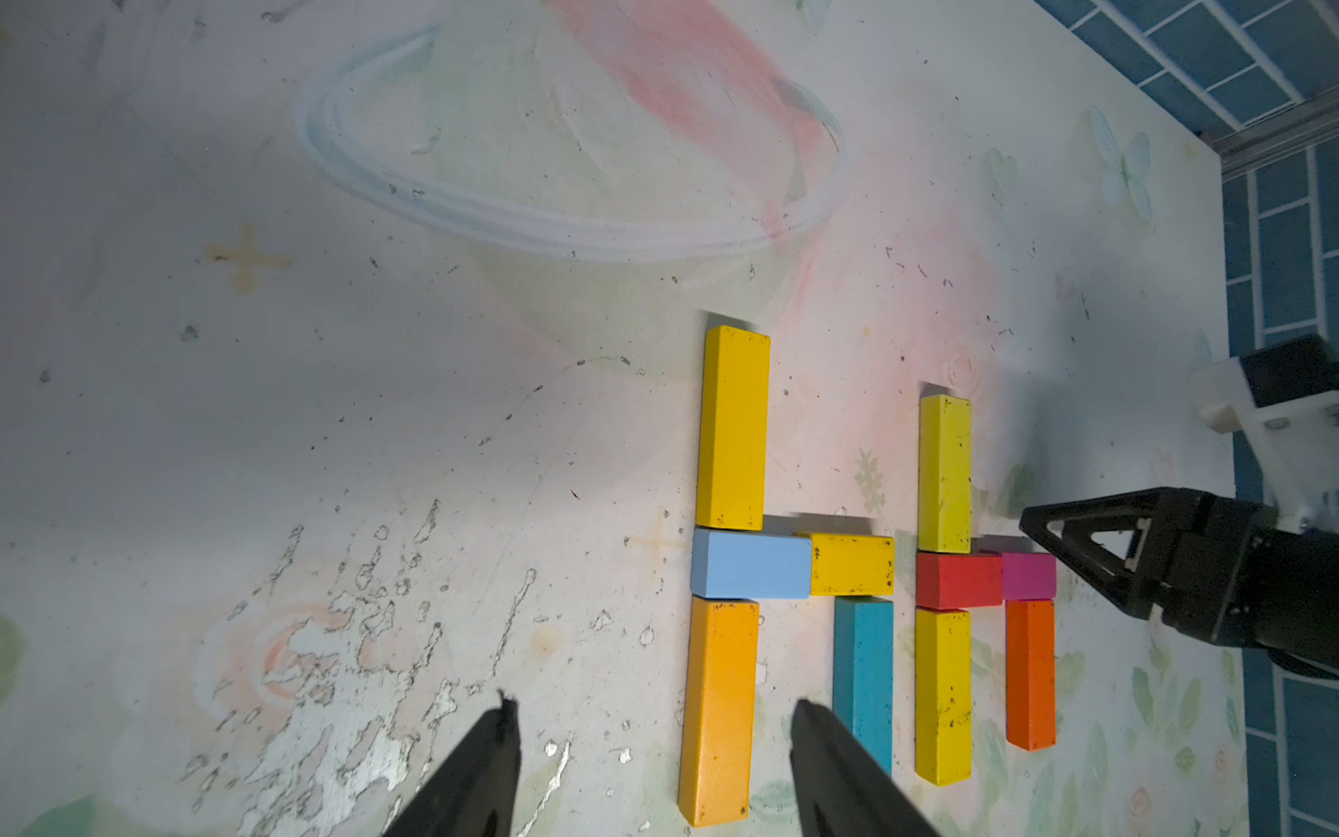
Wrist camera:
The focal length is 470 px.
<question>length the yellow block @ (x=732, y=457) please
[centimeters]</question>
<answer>8.8 cm</answer>
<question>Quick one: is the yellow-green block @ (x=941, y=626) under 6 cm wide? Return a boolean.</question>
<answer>true</answer>
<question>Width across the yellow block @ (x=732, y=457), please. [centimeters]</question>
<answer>3.2 cm</answer>
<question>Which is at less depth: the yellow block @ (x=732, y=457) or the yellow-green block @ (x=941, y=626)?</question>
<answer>the yellow block</answer>
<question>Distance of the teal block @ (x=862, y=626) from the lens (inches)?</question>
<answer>9.8 in</answer>
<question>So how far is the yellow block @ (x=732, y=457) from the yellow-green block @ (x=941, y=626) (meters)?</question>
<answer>0.168 m</answer>
